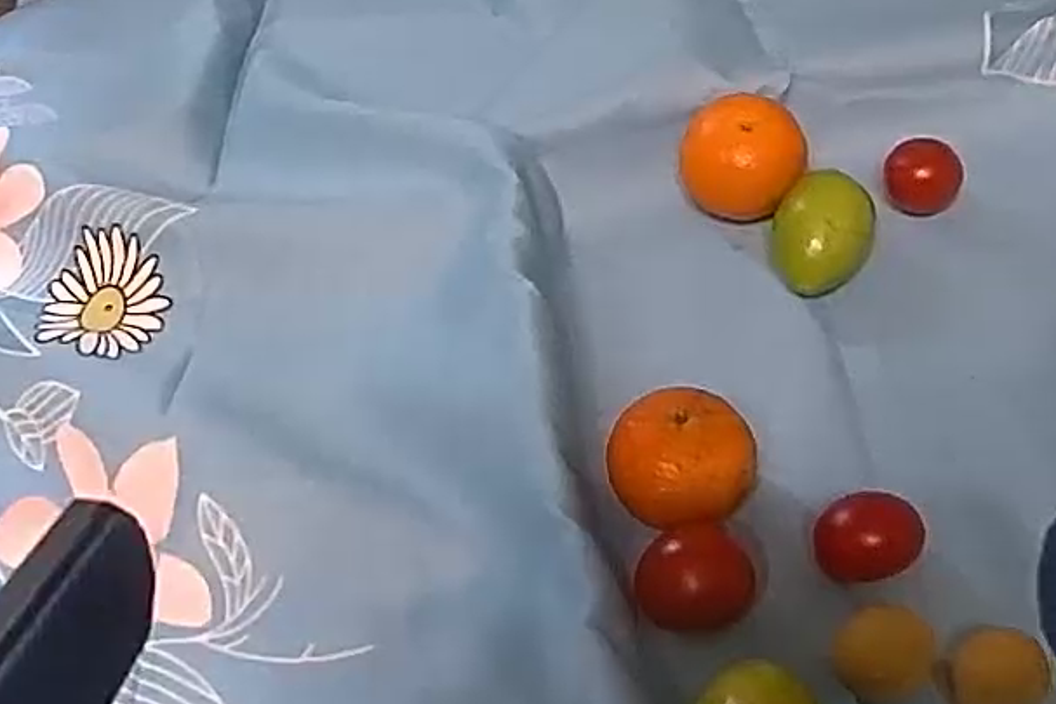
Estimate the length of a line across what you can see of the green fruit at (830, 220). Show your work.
True size ~ 4.1 cm
Opposite edges: (785, 281), (858, 184)
Size in the image = sqrt((858 - 785)**2 + (281 - 184)**2) = 121 px
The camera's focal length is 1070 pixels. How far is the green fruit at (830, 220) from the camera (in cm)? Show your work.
Depth = focal length * true size / size in the image = 1070 * 4.1 / 121 = 36.3 cm
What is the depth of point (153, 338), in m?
0.363
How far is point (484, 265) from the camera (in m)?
0.343
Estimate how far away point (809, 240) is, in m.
0.344
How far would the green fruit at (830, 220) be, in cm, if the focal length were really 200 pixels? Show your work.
Depth = focal length * true size / size in the image = 200 * 4.1 / 121 = 6.8 cm
